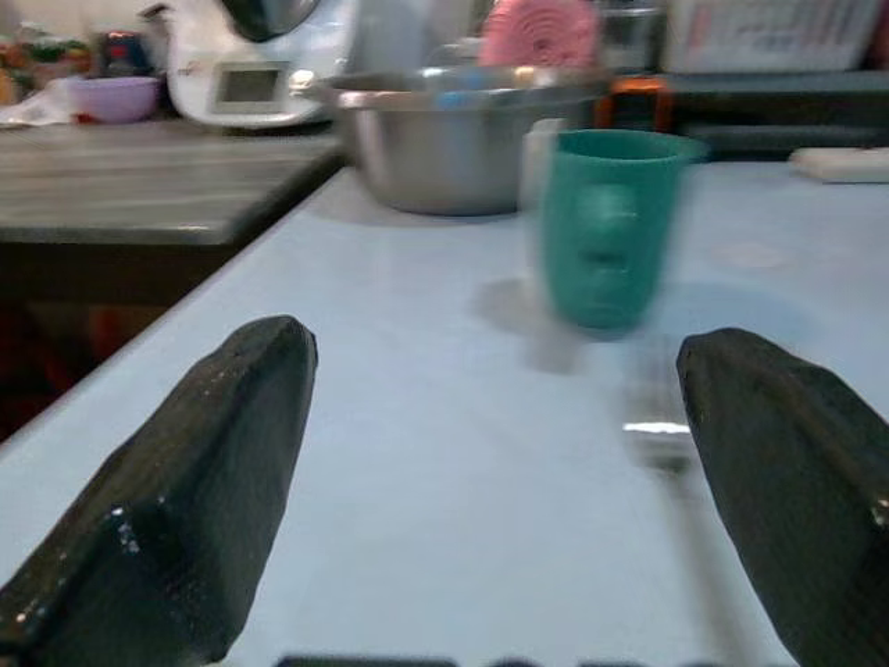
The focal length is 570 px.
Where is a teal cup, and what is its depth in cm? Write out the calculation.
Pixel: (607, 227)
Endpoints: (540, 200), (668, 245)
Size in the image = √((668 − 540)² + (245 − 200)²) = 136 px
Actual size ≈ 6.1 cm
Distance = focal length × actual size ÷ size in the image = 570 × 6.1 ÷ 136 = 25.6 cm
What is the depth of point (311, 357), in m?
0.101
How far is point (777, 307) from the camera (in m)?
0.310
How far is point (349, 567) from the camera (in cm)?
17.3
